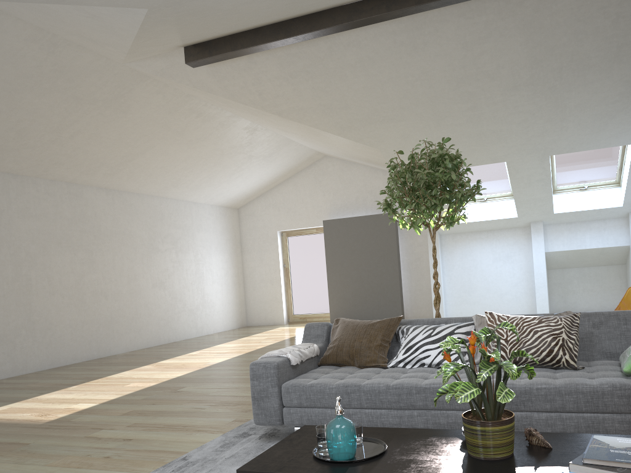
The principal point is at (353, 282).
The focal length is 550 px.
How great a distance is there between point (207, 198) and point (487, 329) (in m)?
10.1

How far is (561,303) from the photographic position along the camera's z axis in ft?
34.3

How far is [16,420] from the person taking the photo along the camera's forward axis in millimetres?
4698

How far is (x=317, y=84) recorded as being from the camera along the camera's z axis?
21.4ft

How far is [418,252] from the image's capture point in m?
11.4

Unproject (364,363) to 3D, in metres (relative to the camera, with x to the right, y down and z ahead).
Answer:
(0.07, 0.55, 3.65)

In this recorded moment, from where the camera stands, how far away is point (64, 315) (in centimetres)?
818

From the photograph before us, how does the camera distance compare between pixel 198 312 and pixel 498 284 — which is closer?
pixel 498 284

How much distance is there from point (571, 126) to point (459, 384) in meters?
6.01

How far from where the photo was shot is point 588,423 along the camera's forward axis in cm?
272

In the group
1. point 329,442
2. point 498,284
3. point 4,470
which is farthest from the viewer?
point 498,284

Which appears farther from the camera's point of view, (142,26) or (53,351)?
(53,351)

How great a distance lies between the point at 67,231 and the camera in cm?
833

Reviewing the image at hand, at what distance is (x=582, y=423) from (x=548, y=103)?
16.3ft

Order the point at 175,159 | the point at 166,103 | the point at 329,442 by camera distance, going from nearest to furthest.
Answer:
1. the point at 329,442
2. the point at 166,103
3. the point at 175,159

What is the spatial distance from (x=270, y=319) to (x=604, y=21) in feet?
30.1

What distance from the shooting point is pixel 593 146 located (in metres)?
7.39

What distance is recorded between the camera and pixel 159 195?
33.7 feet

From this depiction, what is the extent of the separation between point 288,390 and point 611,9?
478cm

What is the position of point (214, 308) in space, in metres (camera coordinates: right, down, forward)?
(-2.98, 0.58, 11.71)

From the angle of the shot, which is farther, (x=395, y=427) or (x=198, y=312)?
(x=198, y=312)

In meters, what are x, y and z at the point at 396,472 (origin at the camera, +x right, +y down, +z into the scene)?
(0.15, 0.67, 1.92)

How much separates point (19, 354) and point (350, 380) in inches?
246
